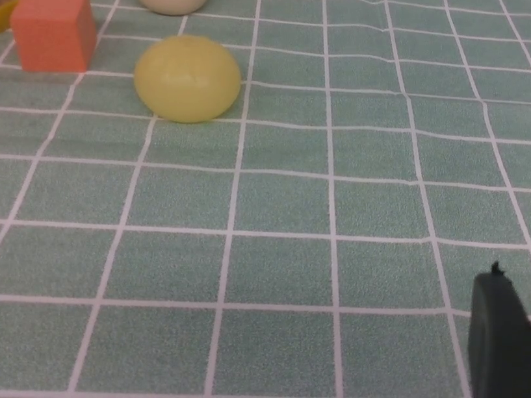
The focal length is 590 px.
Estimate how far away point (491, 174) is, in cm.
31.4
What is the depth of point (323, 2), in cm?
43.8
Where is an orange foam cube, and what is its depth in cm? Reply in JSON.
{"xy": [52, 22], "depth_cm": 32.5}
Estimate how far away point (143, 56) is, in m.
0.314
